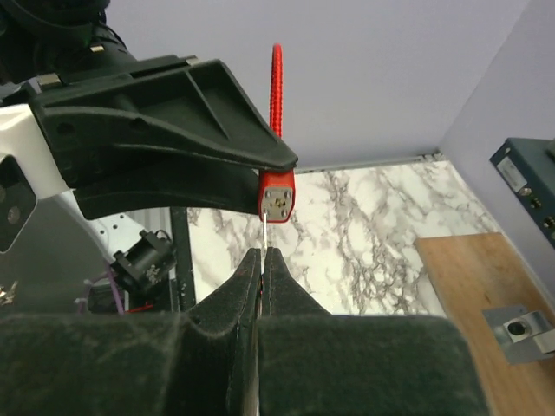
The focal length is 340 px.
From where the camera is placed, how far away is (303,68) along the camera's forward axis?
0.668 meters

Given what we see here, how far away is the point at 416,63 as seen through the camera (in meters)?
0.727

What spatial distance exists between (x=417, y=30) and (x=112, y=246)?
67.4cm

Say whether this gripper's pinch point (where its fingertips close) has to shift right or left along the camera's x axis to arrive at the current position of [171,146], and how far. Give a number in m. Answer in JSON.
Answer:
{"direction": "left", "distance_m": 0.050}

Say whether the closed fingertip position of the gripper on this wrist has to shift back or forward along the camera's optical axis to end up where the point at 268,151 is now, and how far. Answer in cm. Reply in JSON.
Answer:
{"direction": "forward", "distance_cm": 3.0}

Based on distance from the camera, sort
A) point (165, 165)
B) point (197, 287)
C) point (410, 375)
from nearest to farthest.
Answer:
point (410, 375), point (165, 165), point (197, 287)

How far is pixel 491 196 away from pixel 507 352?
1.251 feet

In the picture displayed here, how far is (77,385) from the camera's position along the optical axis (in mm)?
30

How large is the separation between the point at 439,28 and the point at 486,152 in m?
0.330

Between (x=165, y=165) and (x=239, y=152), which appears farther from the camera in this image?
(x=165, y=165)

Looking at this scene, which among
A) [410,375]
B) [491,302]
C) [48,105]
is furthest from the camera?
[491,302]

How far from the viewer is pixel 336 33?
2.052ft

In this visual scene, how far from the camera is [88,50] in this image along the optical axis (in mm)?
211

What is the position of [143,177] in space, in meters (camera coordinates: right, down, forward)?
(-0.084, -0.020, 0.210)

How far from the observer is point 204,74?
19.7cm

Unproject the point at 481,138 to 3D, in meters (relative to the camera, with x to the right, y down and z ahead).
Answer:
(0.499, -0.177, 0.833)

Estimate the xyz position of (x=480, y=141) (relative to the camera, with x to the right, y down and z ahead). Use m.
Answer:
(0.499, -0.169, 0.837)

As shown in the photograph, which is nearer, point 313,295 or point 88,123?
point 88,123

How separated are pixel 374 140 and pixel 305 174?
213mm

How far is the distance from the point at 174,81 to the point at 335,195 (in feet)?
2.121

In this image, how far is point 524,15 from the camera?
2.261ft

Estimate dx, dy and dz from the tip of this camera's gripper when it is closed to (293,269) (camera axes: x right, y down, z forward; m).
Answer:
(0.033, 0.097, 0.523)

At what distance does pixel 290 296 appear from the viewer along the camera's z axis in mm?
89

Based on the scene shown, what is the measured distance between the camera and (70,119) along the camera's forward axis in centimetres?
15.6

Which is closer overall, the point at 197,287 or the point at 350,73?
the point at 197,287

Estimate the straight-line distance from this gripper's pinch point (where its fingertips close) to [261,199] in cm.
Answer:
4.3

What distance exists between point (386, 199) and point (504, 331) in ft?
1.159
